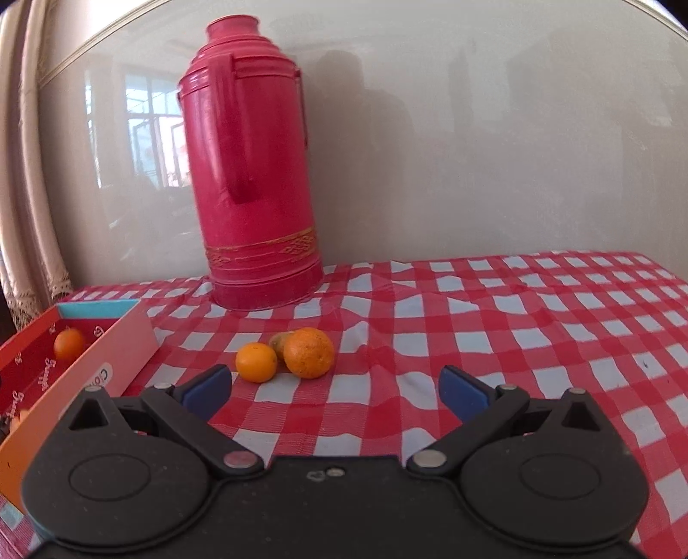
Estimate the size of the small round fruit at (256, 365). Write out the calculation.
Physical size: about 3.1 cm
Edge pixels: (256, 342), (256, 382)
Size in the image = 382 - 342 = 40 px
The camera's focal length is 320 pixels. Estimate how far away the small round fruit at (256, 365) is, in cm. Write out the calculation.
Depth = focal length * physical size / size in the image = 320 * 3.1 / 40 = 24.8 cm
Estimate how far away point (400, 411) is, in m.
0.194
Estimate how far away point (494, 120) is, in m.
0.384
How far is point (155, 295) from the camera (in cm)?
44.4
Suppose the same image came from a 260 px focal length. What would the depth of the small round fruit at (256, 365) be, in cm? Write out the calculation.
Depth = focal length * physical size / size in the image = 260 * 3.1 / 40 = 20.1 cm
